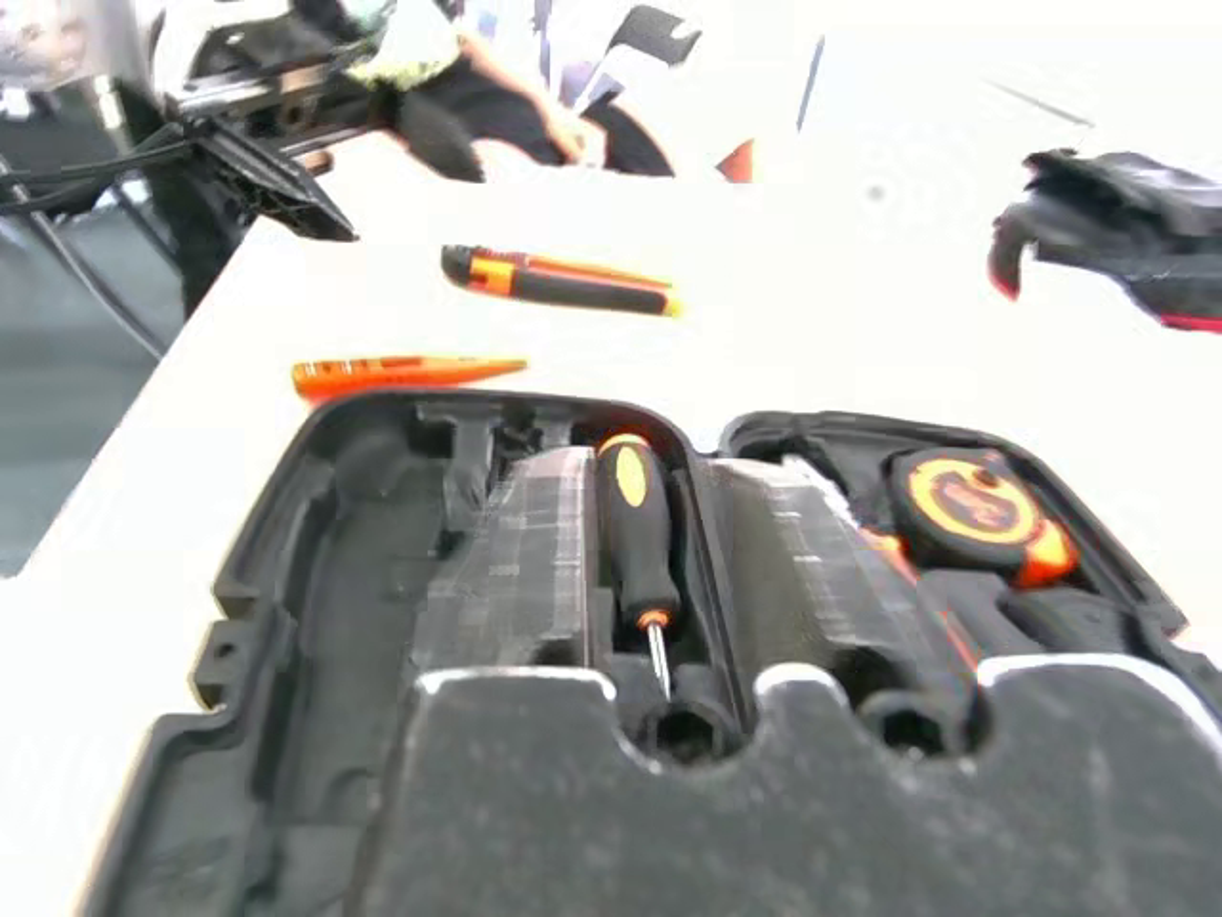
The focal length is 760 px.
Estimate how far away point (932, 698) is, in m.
0.065
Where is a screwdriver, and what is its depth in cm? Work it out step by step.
Location: (634, 511)
Edges: (611, 570), (668, 563)
Apparent size = √((668 - 611)² + (570 - 563)²) = 57 px
Actual size ≈ 1.8 cm
Distance from the camera = focal length × actual size / apparent size = 760 × 1.8 / 57 = 24.0 cm
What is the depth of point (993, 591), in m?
0.244
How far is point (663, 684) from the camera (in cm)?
19.4
